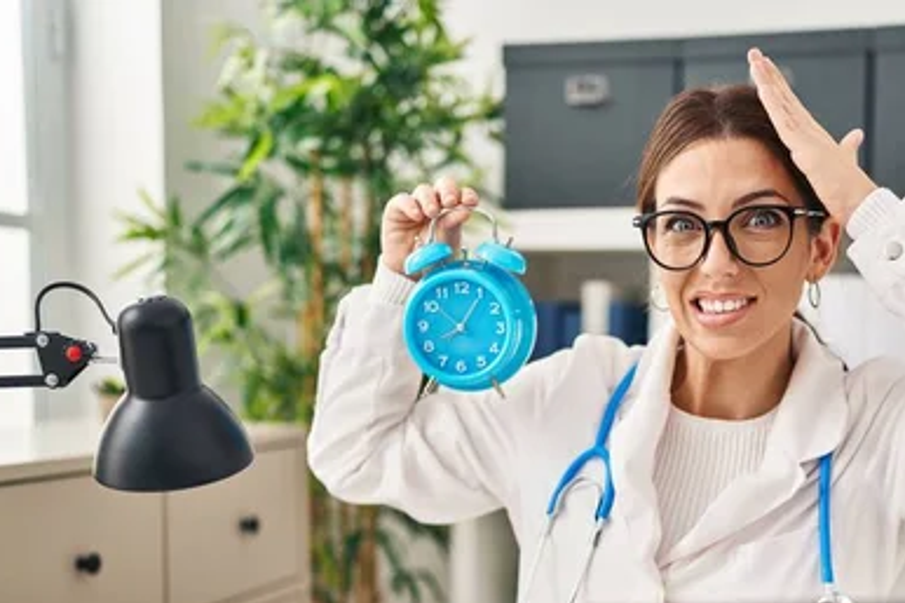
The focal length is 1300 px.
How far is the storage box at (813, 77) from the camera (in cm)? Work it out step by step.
Edges: (682, 84), (868, 84)
Actual span ~ 33.2 cm
Span in the image = 868 - 682 = 186 px
Distance from the camera = focal length * actual span / span in the image = 1300 * 33.2 / 186 = 232.0 cm
